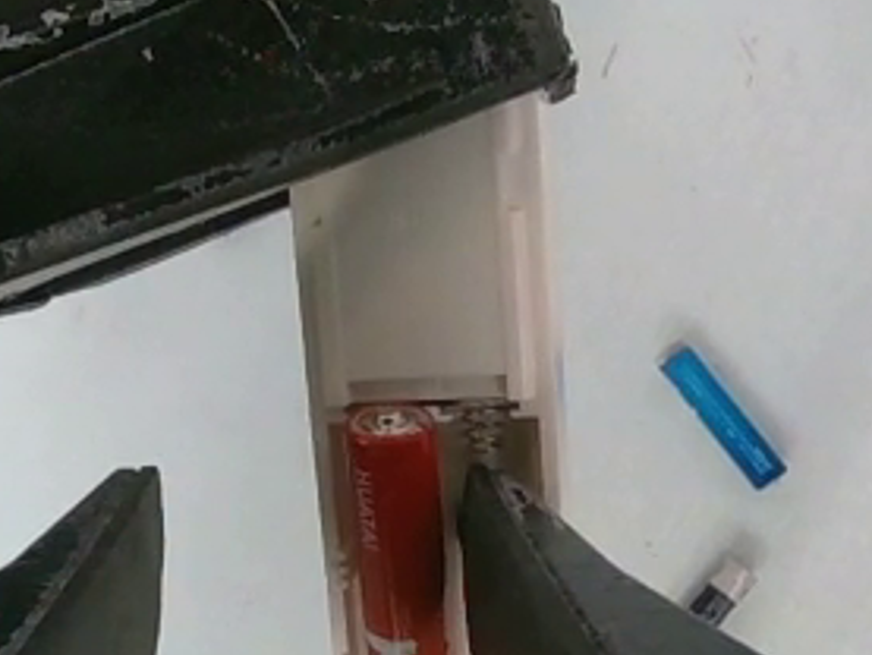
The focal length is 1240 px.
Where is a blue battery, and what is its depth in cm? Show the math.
Pixel: (687, 370)
Edges: (670, 351), (772, 479)
Size in pixels = √((772 - 670)² + (479 - 351)²) = 164 px
Real size ≈ 4.3 cm
Distance = focal length × real size / size in pixels = 1240 × 4.3 / 164 = 32.5 cm
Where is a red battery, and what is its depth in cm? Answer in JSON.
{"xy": [391, 439], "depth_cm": 14.0}
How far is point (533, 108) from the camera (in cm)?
13.6
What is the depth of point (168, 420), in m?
0.384
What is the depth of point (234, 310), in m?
0.382
